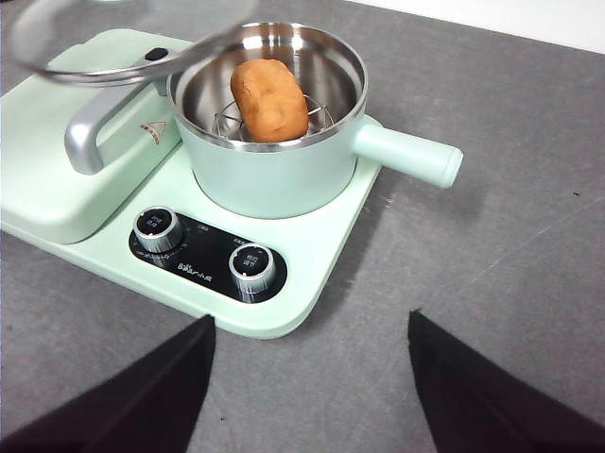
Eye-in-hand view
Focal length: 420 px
Q1. What move, in cm along the camera axes (x right, y down, z forward), would bring the gripper's fingertips exactly to the orange-brown potato?
A1. (-3.3, -12.6, 20.5)

Q2. In cm, how far is the steamer from the fingertips along x, y and z, given camera axes x right, y down, z forward? Positive values mean it lies in that axis's positive direction from the fingertips.
A2. (-2.8, -6.3, 19.7)

